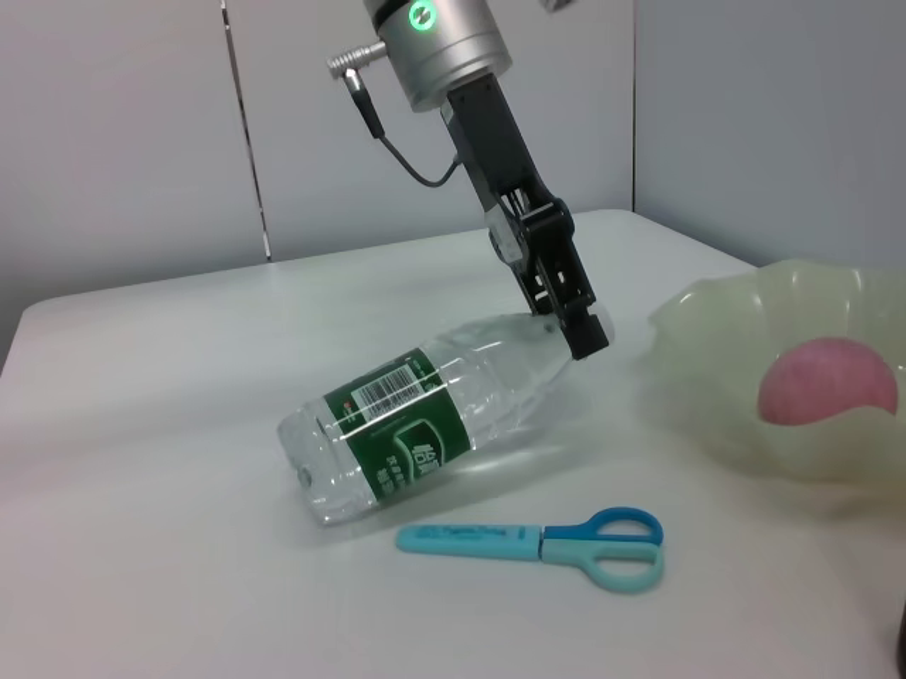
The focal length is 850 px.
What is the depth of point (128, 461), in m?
0.51
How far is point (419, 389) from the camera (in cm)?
42.2
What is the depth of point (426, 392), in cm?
42.2
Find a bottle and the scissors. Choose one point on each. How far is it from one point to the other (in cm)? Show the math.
Bottle: at (455, 395), depth ~ 42.5 cm
Scissors: at (581, 545), depth ~ 39.3 cm
Gap across the image ~ 8.8 cm
Depth gap = 42.5 - 39.3 = 3.2 cm
Total distance = sqrt(gap across the image**2 + depth gap**2) = sqrt(8.8**2 + 3.2**2) = 9.4 cm
